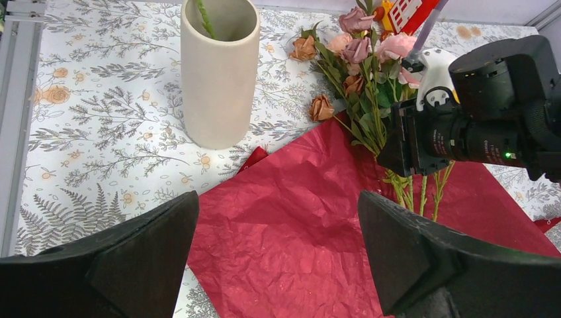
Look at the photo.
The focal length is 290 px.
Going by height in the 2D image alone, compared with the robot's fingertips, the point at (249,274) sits lower.
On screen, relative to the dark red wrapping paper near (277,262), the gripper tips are higher.
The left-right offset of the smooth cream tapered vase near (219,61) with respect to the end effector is 5.6 cm to the left.
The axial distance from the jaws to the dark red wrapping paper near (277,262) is 6.4 cm.
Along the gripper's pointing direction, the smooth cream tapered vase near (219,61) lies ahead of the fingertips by 15.9 cm.
